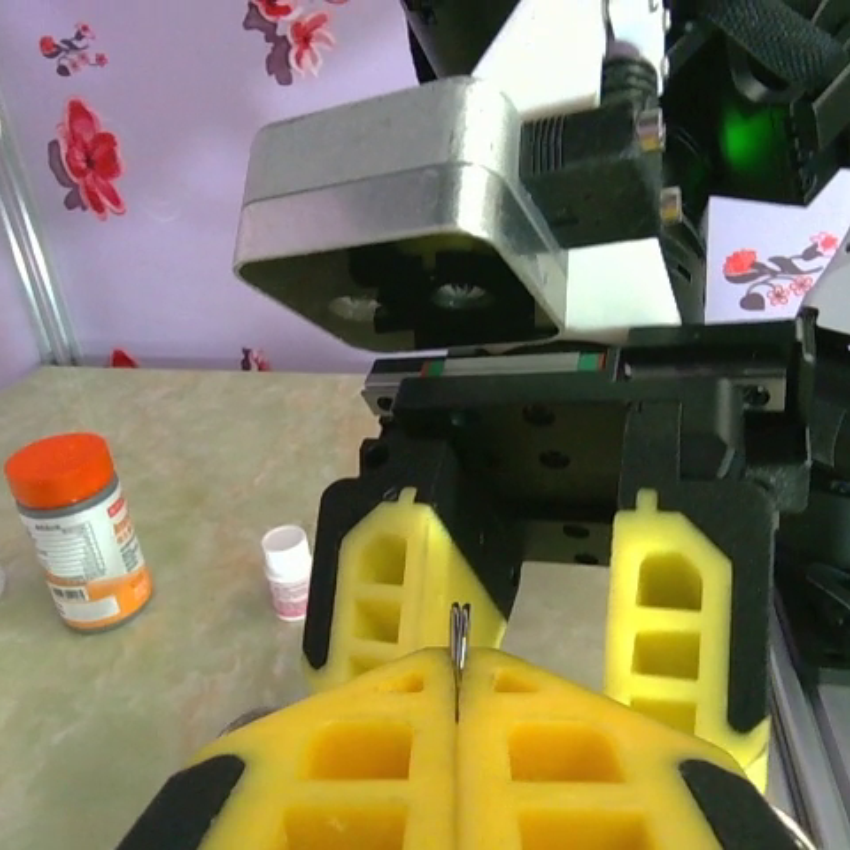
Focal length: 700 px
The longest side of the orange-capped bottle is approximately 115 millimeters.
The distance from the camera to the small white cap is 391 millimeters.
